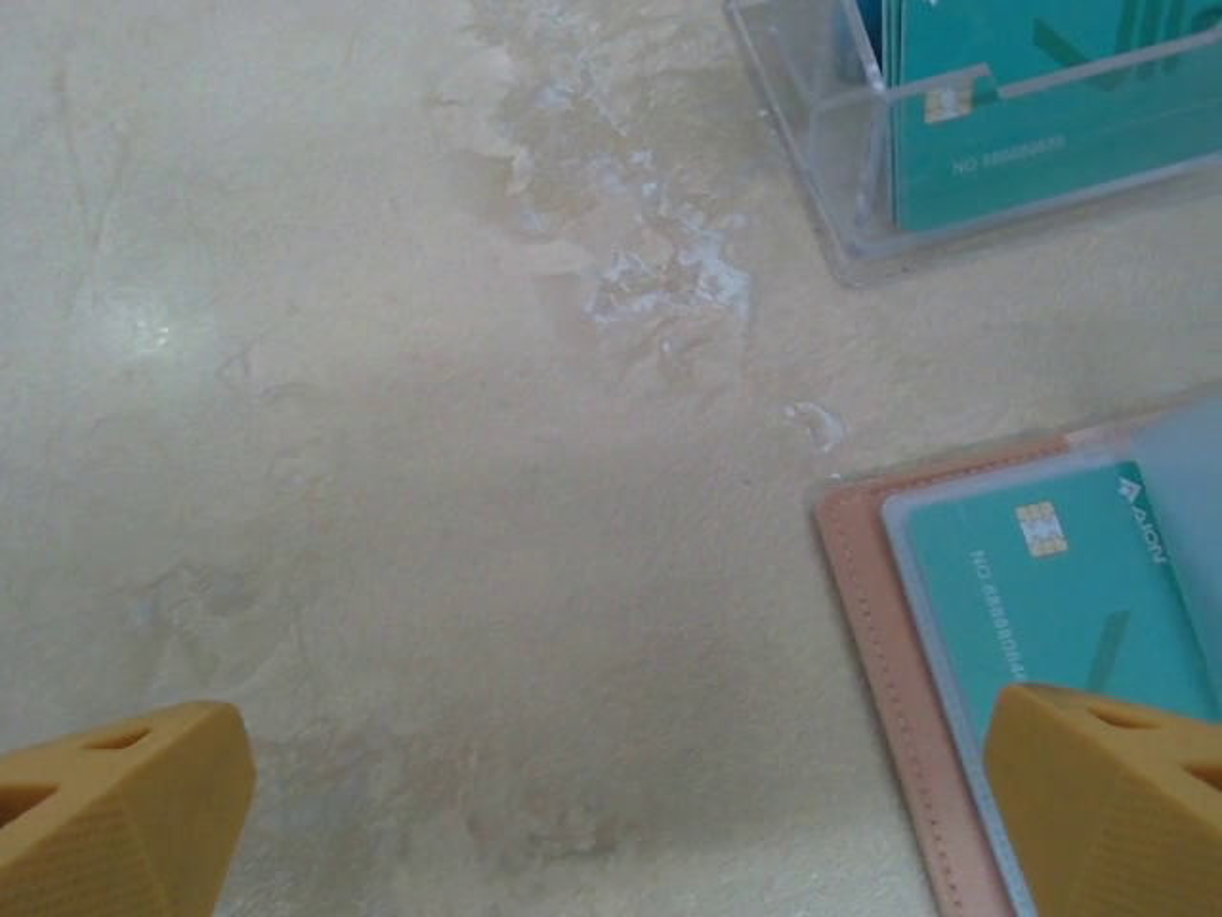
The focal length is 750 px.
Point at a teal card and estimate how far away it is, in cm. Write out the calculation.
Pixel: (1045, 577)
Opposite edges: (940, 649), (1175, 575)
Size in the image = √((1175 - 940)² + (649 - 575)²) = 246 px
Actual size ≈ 5.2 cm
Distance = focal length · actual size / size in the image = 750 · 5.2 / 246 = 15.9 cm
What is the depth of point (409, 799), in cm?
15.7
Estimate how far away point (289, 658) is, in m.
0.167
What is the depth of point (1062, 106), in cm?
16.4
